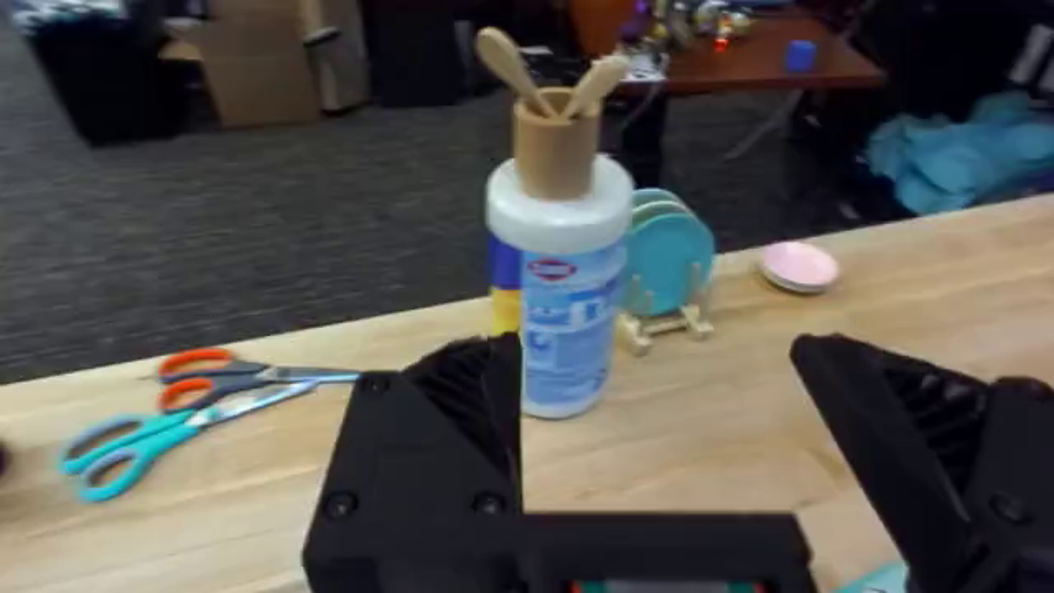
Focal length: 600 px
Prompt: For my lab report, what is the width of the blue label at (568, 282)? Measure in centimeters.
Response: 7.3

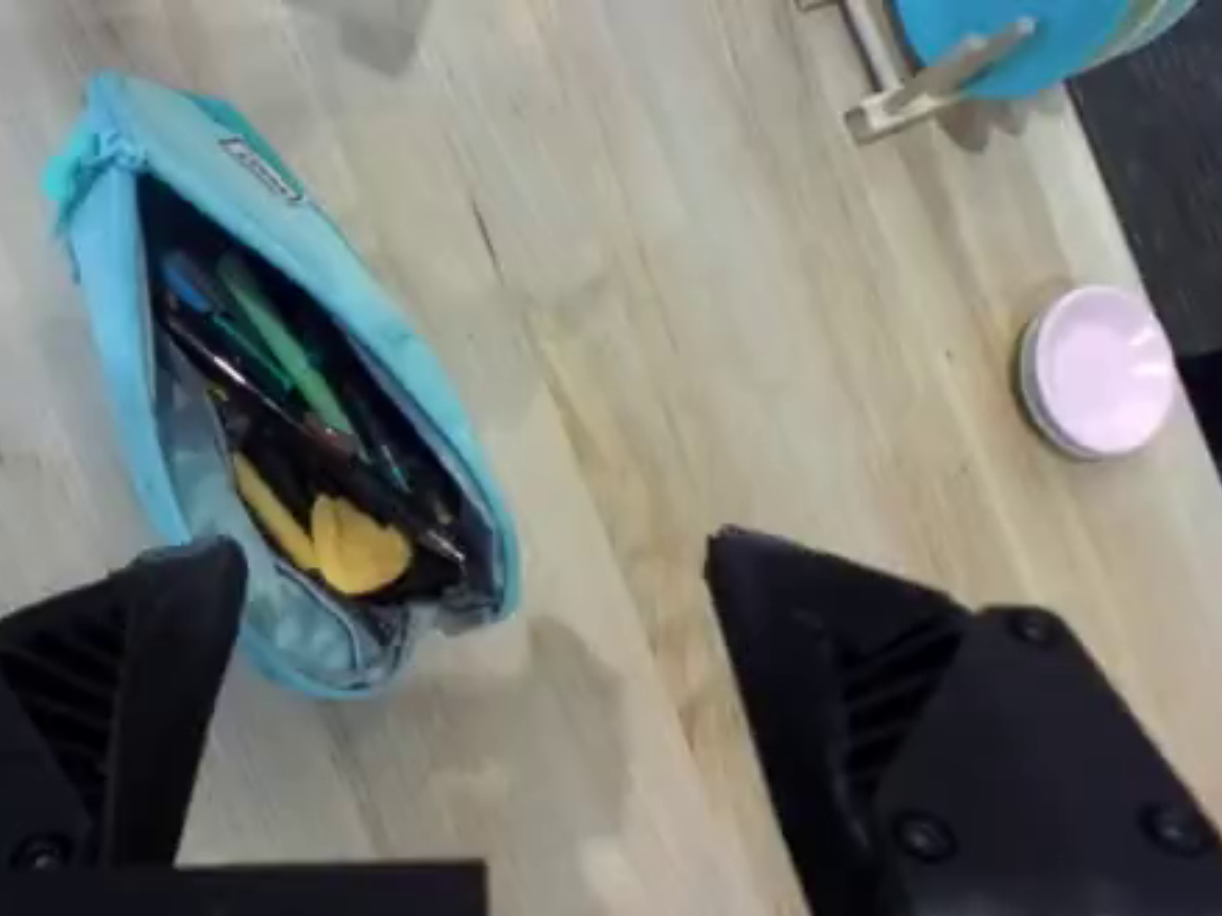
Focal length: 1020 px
Prompt: For my lab report, what is the width of the bag at (232, 204)? Measure in centimeters.
Response: 9.7

